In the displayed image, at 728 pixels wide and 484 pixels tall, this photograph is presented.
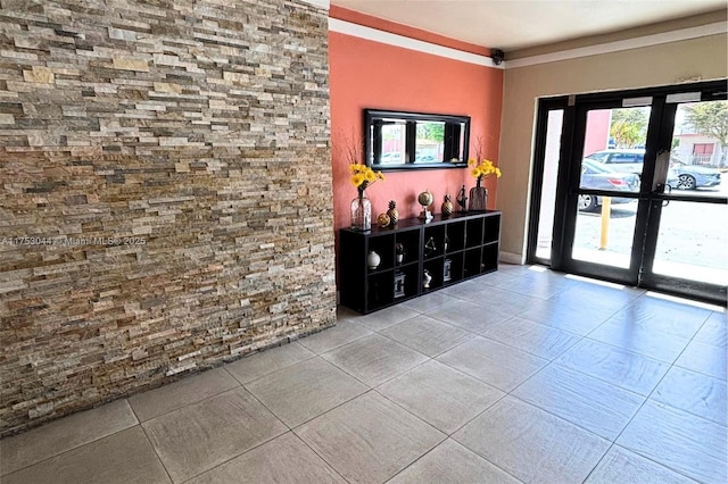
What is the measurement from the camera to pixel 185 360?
265cm

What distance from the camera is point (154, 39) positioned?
226 centimetres

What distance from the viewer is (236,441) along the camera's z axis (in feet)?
6.77

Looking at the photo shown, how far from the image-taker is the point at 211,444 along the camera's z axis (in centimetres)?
204

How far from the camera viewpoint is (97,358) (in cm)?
233

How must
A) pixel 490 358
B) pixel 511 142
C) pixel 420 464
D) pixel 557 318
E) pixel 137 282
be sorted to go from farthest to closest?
pixel 511 142 → pixel 557 318 → pixel 490 358 → pixel 137 282 → pixel 420 464

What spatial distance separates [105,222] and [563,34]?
443cm

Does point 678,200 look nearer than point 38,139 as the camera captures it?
No

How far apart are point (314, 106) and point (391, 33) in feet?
4.35

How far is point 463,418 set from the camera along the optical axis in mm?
2209

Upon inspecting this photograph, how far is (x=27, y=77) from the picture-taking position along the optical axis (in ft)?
6.38

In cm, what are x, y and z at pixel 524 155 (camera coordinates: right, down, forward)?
(196, -106, 487)

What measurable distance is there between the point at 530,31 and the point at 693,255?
273cm

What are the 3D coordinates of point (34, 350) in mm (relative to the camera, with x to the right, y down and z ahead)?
(-1758, 580, 2139)

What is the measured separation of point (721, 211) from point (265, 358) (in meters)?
4.24

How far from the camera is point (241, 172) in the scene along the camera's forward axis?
2.71 metres

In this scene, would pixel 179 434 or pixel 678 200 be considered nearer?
pixel 179 434

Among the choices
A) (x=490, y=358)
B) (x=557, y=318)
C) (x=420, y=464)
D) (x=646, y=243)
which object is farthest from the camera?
(x=646, y=243)

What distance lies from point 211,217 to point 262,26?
1.31m

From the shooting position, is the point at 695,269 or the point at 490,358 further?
the point at 695,269

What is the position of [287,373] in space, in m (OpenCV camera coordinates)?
(-0.52, 0.88, 2.69)

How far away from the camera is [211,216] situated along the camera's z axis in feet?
8.56

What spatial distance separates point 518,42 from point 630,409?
3817mm
